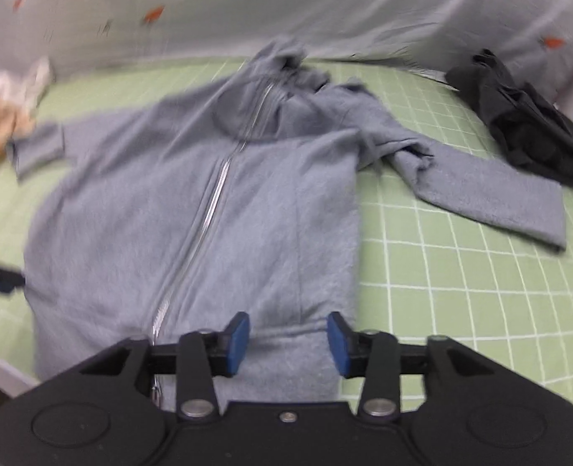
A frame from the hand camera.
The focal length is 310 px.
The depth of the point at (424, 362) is 80 mm.
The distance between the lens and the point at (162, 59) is 596 mm.
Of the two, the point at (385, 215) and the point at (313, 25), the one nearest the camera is the point at (385, 215).
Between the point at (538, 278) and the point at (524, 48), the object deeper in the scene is the point at (524, 48).
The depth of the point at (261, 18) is 529 mm.
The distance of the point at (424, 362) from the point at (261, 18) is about 665 mm.
